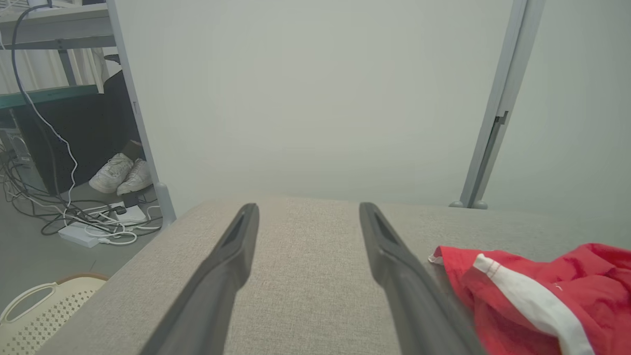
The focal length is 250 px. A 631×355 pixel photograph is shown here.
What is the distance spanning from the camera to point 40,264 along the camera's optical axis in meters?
0.853

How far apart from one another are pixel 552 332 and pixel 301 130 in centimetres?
64.8

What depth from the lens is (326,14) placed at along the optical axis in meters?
0.618

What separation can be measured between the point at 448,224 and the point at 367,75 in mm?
430

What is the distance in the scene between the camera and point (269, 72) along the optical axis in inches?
26.85

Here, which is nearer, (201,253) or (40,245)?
(201,253)

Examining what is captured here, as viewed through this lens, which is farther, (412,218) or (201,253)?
(412,218)

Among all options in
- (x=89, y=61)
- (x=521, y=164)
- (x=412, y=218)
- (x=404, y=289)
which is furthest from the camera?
(x=89, y=61)

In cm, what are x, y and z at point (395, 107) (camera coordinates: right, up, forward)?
(21.3, 18.6, 67.9)

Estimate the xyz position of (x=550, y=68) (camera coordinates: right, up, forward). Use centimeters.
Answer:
(57.3, 26.7, 60.5)

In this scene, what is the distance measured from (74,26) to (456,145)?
1203 mm

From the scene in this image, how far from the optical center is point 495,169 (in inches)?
28.13

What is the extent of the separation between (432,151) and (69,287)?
3.321 ft

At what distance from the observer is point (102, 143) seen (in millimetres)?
1294

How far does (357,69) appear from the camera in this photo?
656mm

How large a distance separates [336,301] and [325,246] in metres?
0.094

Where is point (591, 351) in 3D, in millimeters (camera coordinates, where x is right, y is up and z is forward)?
(203, -127, 163)

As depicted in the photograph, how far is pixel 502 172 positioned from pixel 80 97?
5.759ft

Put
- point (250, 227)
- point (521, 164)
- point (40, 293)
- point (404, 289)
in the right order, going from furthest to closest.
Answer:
point (521, 164) → point (40, 293) → point (250, 227) → point (404, 289)

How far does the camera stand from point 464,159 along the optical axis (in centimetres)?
70.7

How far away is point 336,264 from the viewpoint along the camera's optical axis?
1.021 ft

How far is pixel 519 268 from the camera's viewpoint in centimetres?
24.8

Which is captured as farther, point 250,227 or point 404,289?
point 250,227
